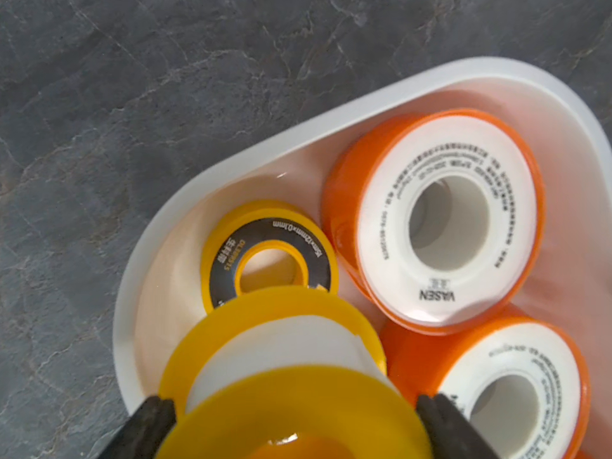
Prompt: How wide does the hand have to open to take the orange spool seen at (x=434, y=211)? In inches, please.
Response: 2.8 inches

Prompt: Give me the depth of the orange spool seen at (x=434, y=211). In inches, please.
Response: 6.0 inches

